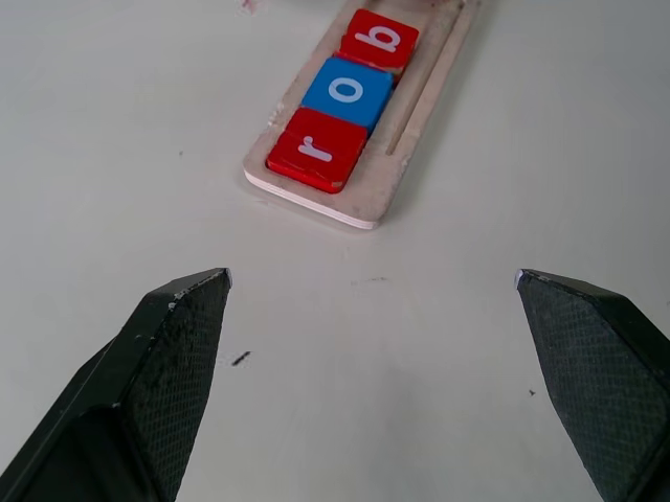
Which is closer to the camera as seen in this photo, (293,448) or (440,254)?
(293,448)

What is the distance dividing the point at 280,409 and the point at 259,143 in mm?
103

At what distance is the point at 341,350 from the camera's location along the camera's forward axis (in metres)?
0.15

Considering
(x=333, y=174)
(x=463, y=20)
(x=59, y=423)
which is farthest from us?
(x=463, y=20)

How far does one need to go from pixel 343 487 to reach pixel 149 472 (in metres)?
0.08

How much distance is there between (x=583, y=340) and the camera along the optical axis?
0.07m

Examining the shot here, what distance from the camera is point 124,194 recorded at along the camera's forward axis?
16.4cm

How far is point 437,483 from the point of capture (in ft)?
0.43

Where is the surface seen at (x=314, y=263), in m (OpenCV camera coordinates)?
(-0.008, 0.004, 0.160)

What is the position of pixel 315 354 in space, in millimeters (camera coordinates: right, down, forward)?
(-7, 36, 147)

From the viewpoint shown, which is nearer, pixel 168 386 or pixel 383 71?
pixel 168 386

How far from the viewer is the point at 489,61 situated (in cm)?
19.9

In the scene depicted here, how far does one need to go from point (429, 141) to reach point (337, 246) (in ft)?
0.21

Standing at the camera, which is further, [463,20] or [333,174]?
[463,20]

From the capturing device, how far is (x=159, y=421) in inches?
2.57

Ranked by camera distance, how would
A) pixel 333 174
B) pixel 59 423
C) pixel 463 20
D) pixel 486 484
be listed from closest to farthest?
pixel 59 423, pixel 486 484, pixel 333 174, pixel 463 20

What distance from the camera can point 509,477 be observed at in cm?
13.2

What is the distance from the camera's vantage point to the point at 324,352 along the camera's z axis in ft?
0.48

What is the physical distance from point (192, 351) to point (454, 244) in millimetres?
118

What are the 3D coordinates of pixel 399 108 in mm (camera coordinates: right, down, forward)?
(28, -62, 178)

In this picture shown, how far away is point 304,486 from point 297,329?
0.166 ft

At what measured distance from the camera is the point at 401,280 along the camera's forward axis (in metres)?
0.16

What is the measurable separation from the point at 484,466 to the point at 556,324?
0.07m
